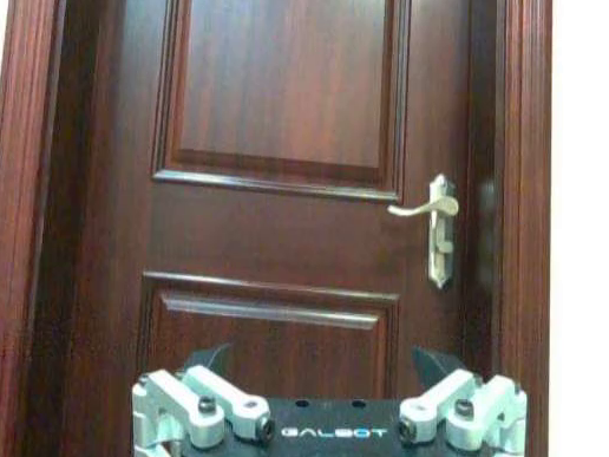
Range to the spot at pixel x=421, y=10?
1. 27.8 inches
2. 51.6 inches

1. 27.8 inches

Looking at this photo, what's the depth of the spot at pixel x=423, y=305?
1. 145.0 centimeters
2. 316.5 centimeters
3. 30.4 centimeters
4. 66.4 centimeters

4. 66.4 centimeters

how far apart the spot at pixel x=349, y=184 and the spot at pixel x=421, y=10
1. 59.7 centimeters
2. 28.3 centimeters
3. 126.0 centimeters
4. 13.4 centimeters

2. 28.3 centimeters

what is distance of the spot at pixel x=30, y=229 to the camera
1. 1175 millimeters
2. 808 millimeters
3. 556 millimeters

3. 556 millimeters

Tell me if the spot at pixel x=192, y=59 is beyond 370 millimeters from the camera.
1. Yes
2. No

1. Yes

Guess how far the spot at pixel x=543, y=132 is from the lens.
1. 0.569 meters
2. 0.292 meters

1. 0.569 meters

